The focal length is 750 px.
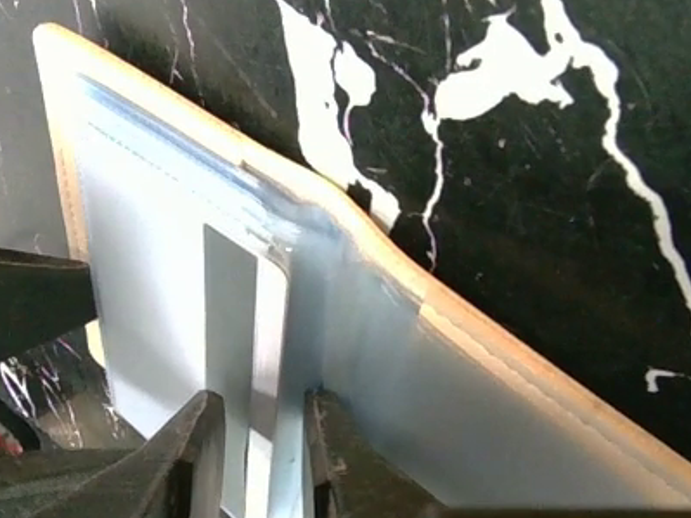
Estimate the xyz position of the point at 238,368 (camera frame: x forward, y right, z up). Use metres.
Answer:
(0.148, -0.022, -0.022)

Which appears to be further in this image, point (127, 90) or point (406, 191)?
point (127, 90)

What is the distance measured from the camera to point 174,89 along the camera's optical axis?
0.464 ft

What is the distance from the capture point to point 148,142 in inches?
5.56

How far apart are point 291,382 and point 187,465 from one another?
43mm

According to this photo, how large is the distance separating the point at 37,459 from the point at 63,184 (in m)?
0.068

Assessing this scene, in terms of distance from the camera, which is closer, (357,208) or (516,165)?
(516,165)

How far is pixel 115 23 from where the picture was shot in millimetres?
146

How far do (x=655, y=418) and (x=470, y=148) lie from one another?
43 mm

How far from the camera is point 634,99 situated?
3.33 inches

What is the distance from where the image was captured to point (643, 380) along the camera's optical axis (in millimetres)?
98

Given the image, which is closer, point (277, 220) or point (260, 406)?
point (277, 220)

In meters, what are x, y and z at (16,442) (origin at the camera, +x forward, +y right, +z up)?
(0.359, -0.165, -0.092)

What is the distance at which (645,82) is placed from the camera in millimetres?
83

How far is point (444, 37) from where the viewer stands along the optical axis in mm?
97

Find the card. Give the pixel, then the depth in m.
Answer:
(227,317), 0.144 m

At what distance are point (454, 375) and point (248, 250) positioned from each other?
4.2cm

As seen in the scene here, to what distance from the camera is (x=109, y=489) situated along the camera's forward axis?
0.287 ft
